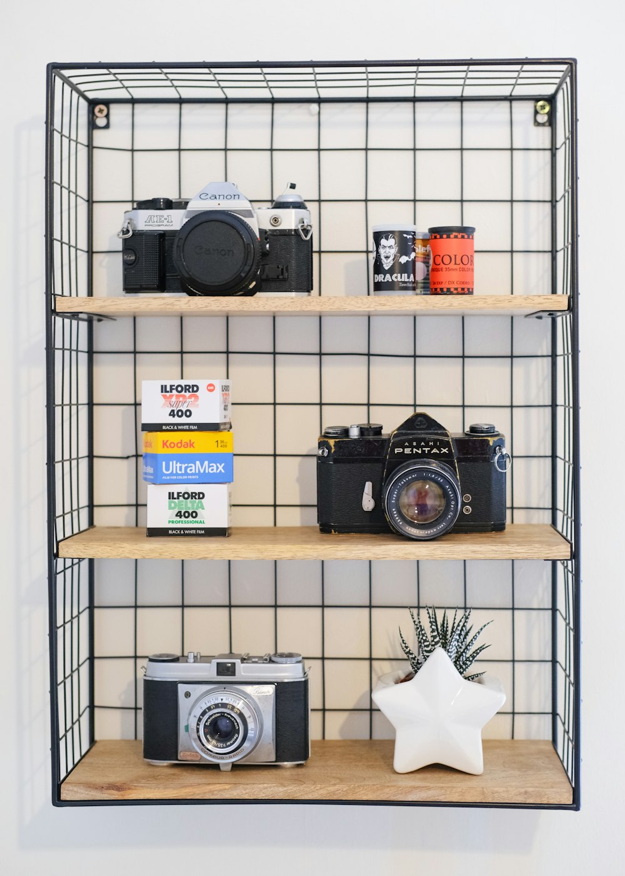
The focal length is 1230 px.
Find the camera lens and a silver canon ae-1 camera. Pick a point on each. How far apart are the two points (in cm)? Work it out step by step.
Camera lens: pixel (217, 254), depth ~ 88.0 cm
Silver canon ae-1 camera: pixel (218, 245), depth ~ 88.0 cm
Offset in the image plane ~ 0.6 cm
Depth offset = 88.0 - 88.0 = 0.0 cm
Straight-line distance = sqrt(offset in the image plane**2 + depth offset**2) = sqrt(0.6**2 + 0.0**2) = 0.6 cm
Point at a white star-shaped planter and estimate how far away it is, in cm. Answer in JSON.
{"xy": [438, 715], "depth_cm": 89.8}
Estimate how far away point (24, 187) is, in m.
0.98
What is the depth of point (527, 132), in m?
0.97
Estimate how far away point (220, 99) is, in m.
0.97
